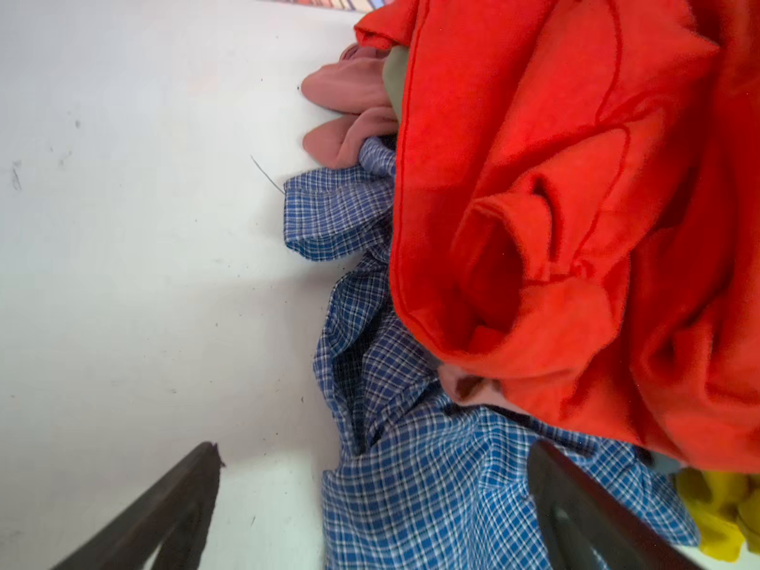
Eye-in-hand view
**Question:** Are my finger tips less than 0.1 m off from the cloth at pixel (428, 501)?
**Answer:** Yes.

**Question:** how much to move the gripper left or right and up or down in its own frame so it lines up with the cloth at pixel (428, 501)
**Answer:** 0.026 m right / 0.055 m down.

